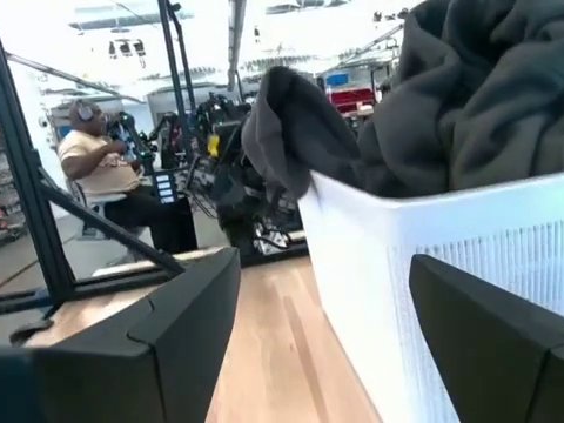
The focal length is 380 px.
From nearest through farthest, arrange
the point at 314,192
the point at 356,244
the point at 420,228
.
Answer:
1. the point at 420,228
2. the point at 356,244
3. the point at 314,192

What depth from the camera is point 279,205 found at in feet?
2.028

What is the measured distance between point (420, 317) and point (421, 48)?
0.904 ft

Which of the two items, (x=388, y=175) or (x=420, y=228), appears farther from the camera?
(x=388, y=175)

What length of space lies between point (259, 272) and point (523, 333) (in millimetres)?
675

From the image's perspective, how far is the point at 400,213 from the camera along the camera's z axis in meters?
0.189

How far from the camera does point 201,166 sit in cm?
59.2

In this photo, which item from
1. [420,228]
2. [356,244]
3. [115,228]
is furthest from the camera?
[115,228]

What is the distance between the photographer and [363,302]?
294 millimetres

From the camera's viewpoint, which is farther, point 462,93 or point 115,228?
point 115,228

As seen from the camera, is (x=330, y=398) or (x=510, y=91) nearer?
(x=510, y=91)

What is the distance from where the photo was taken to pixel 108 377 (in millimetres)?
46

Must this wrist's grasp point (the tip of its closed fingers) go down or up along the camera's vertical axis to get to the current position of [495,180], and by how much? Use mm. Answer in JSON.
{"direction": "up", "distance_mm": 37}

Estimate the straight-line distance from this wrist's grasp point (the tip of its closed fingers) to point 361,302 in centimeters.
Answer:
20.8

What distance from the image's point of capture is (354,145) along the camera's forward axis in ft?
1.258

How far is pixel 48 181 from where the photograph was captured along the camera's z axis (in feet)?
2.340

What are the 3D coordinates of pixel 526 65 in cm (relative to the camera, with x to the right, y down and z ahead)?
(15.6, -9.3, 23.8)

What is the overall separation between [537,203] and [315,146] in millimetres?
215

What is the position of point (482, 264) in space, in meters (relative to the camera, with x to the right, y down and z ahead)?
(0.106, 0.028, 0.198)

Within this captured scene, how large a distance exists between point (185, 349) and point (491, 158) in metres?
0.225

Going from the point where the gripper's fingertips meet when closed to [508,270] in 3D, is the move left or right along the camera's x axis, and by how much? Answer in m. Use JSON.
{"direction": "right", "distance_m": 0.109}

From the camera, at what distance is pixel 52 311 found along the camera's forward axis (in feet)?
2.312

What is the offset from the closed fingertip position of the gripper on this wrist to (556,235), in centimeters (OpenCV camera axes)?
(13.3, -0.6, 8.9)

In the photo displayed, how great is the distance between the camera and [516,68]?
0.240m

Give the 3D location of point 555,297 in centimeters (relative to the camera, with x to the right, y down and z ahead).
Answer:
(15.5, 4.9, 21.1)

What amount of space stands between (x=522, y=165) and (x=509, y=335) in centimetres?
19.0

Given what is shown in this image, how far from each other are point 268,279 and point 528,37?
0.532 metres
